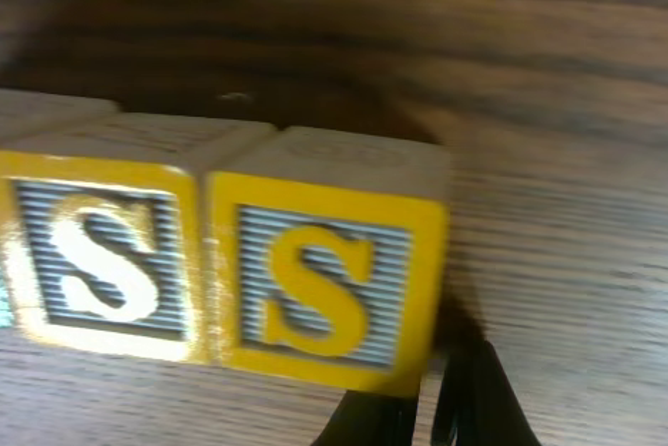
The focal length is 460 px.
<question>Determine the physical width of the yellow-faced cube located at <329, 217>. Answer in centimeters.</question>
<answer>~3.0 cm</answer>
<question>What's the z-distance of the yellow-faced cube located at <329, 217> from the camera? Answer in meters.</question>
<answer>~0.059 m</answer>
